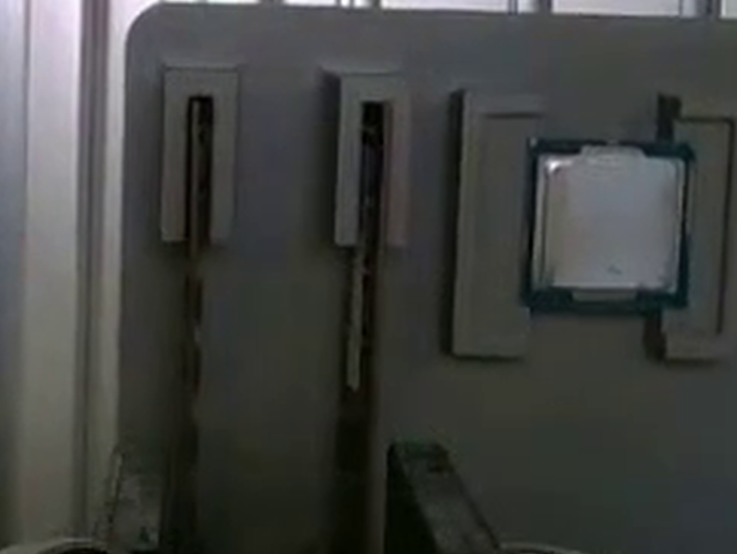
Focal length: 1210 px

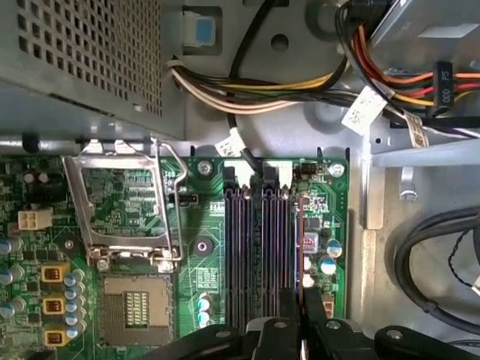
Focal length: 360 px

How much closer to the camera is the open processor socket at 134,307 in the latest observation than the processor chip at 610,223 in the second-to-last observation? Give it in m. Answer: 0.058 meters
